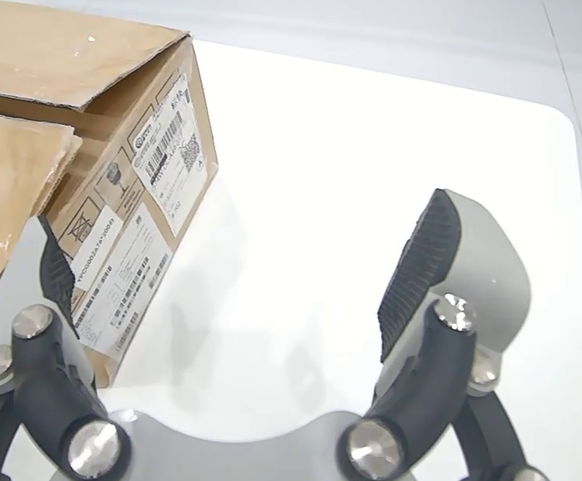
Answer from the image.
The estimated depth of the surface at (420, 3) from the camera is 58 inches.
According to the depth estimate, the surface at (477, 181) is 15 inches from the camera.
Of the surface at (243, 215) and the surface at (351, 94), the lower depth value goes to the surface at (243, 215).
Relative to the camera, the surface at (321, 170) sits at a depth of 15 inches.
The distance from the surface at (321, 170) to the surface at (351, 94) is 5 inches.
